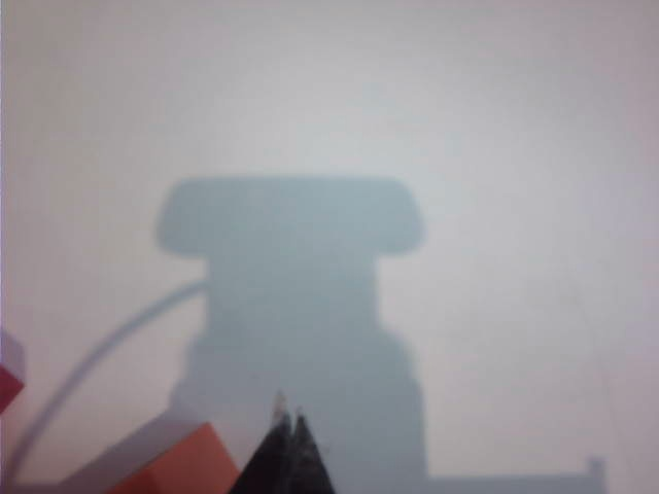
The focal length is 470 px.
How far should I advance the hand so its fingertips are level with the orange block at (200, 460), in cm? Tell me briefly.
Looks like 1.8 cm.
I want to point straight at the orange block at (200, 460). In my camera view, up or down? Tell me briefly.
That's a move down.
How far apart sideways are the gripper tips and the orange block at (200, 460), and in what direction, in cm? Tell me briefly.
2.9 cm left, roughly.
